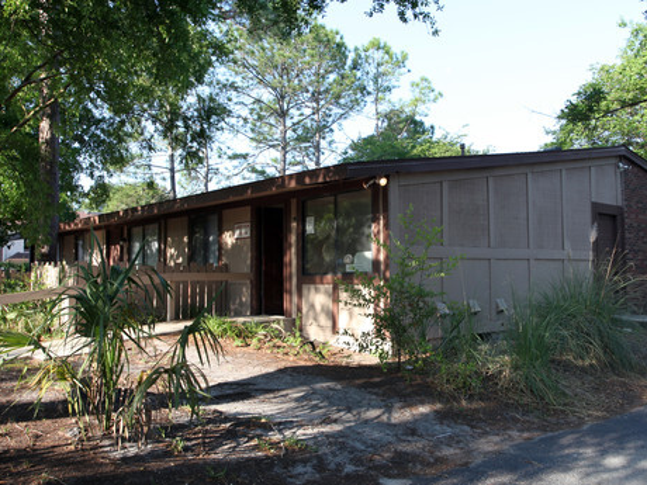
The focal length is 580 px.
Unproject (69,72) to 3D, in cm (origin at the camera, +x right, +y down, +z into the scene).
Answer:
(-411, -277, 977)

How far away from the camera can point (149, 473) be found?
3847mm

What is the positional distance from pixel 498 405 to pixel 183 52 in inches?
273

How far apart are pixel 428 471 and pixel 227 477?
1.47 meters

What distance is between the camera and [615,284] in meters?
7.99

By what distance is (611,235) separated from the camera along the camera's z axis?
11.6m

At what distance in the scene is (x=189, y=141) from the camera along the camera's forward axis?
52.1ft

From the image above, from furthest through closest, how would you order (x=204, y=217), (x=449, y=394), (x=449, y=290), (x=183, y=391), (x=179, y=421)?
(x=204, y=217) > (x=449, y=290) > (x=449, y=394) > (x=179, y=421) > (x=183, y=391)

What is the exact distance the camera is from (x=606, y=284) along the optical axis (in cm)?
762

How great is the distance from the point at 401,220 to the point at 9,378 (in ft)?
15.4

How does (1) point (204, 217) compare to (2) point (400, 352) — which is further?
(1) point (204, 217)

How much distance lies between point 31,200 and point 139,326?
300 inches

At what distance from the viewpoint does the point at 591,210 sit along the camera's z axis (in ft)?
36.4

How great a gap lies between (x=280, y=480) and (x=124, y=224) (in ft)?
44.5

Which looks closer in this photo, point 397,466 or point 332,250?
point 397,466

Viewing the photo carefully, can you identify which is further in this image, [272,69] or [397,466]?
[272,69]

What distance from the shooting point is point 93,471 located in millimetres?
3844

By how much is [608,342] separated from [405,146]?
83.7 ft

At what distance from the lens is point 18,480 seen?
371cm

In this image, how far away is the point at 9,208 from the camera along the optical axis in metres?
15.3

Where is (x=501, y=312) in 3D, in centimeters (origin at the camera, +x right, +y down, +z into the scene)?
(294, 116, 942)

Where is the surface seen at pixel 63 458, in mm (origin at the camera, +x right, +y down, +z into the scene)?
(-1739, 1459, 4051)

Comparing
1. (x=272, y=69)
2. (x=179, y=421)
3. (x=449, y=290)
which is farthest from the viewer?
(x=272, y=69)
